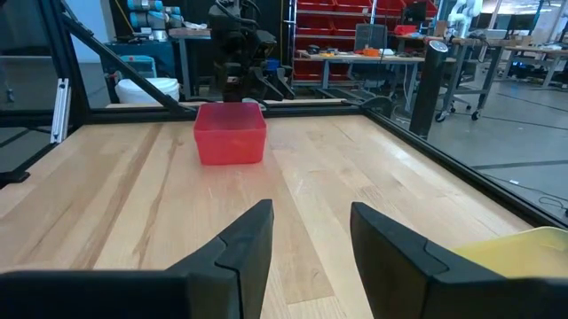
How far ahead of the fingertips, along the gripper's axis, is the red basket at (232,151)? Measure in meters. Answer: 0.381 m
How far ahead of the fingertips, along the gripper's axis, is the shallow yellow plastic basket at (527,253)? Measure in meters. Answer: 0.127 m
The shallow yellow plastic basket at (527,253) — how much sideways and how much up or down to line up? Measure in meters. Answer: Right: 0.218 m, then down: 0.121 m
Check whether the red basket at (232,151) lies right of the TCP. Answer: No
